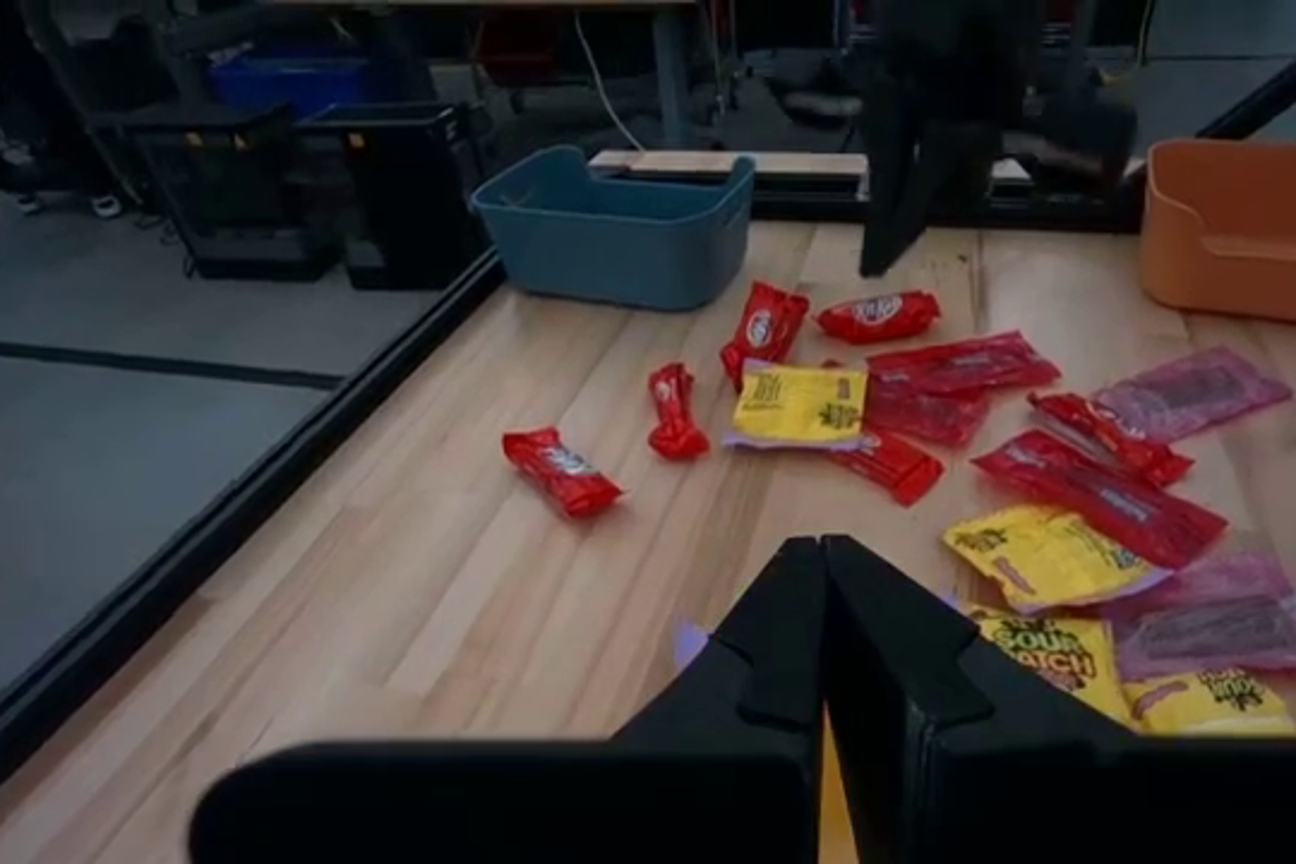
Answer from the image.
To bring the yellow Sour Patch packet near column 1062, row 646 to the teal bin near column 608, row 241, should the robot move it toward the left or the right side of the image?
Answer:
left
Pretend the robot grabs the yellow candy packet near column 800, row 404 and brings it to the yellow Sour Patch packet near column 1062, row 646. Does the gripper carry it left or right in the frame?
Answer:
right
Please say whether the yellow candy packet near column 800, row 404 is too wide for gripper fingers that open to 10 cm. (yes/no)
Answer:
no
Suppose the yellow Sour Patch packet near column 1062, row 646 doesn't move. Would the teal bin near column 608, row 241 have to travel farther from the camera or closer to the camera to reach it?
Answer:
closer
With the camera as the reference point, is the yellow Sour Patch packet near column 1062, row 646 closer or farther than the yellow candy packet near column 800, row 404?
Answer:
closer
